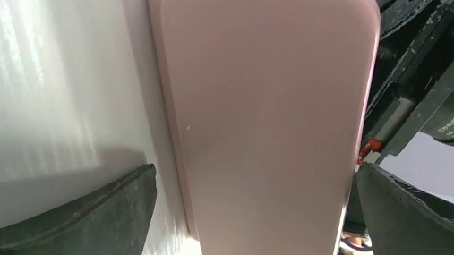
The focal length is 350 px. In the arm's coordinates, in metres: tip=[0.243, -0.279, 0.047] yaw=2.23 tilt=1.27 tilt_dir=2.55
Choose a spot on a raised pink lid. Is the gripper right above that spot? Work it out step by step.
Raised pink lid: at (266, 91)
Going straight down, the gripper lands at: (197, 156)
Error right in the image ≈ -0.009 m (as if seen from straight overhead; perspective puts the point's pixel right of the landing spot)
Error up in the image ≈ 0.041 m
Image right, in the arm's axes = (cos(yaw), sin(yaw)) = (cos(2.23), sin(2.23)) = (-0.612, 0.790)
Image up, in the arm's axes = (-sin(yaw), cos(yaw)) = (-0.790, -0.612)
Move = error right × image right + error up × image up = -0.009 × (-0.612, 0.790) + 0.041 × (-0.790, -0.612) = (-0.027, -0.032) m
Goal = tip + move = (0.243, -0.279) + (-0.027, -0.032) = (0.216, -0.311) m
Distance to move = √((-0.027)² + (-0.032)²) = 0.042 m
Lined up (within 0.02 m)? 0.042 ≥ 0.02, so no
